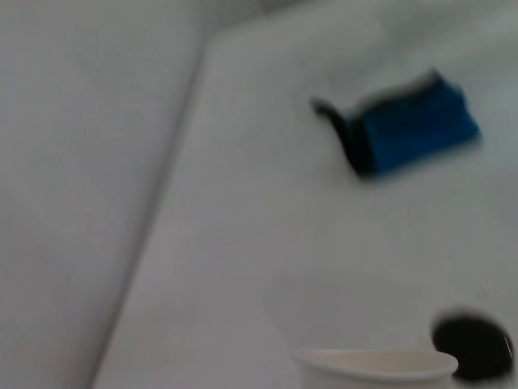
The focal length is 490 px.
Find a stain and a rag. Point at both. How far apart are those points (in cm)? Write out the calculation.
Stain: pixel (474, 346), depth ≈ 32.0 cm
Rag: pixel (409, 124), depth ≈ 48.0 cm
Offset across the image ≈ 16.7 cm
Depth offset = 48.0 - 32.0 = 16.0 cm
Distance = sqrt(offset across the image^2 + depth offset^2) = sqrt(16.7^2 + 16.0^2) = 23.1 cm
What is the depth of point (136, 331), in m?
0.445
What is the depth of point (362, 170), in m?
0.474
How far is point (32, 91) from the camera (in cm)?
43.7
